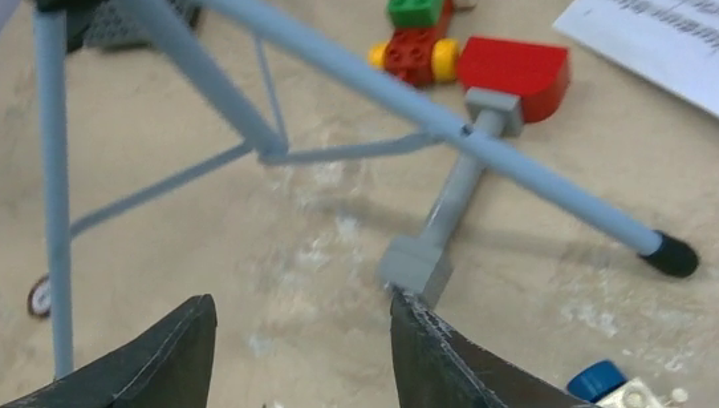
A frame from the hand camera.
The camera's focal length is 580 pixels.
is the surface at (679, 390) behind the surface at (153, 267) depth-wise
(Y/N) N
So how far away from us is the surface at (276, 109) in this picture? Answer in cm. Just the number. 45.1
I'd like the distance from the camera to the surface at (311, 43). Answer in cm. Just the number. 24.6
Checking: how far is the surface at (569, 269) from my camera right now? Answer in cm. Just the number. 33.4
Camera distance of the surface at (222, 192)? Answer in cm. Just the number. 44.9
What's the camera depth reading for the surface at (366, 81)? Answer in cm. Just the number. 25.3
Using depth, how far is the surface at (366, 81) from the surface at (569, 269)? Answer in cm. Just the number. 16.6
